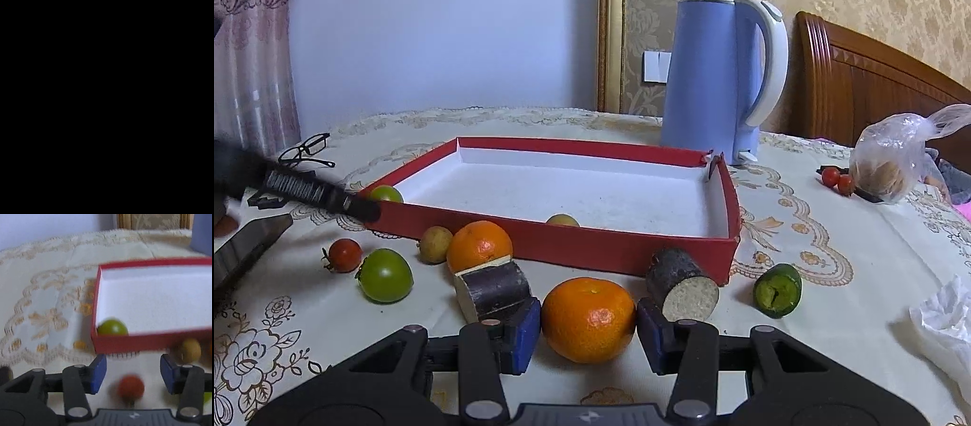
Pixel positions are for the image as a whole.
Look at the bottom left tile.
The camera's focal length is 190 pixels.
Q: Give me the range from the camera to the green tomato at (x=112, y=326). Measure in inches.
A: 8.2 inches
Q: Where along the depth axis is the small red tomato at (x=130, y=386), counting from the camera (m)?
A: 0.165 meters
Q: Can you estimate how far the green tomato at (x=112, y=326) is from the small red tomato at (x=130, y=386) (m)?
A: 0.071 meters
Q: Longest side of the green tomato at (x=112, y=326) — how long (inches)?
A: 1.3 inches
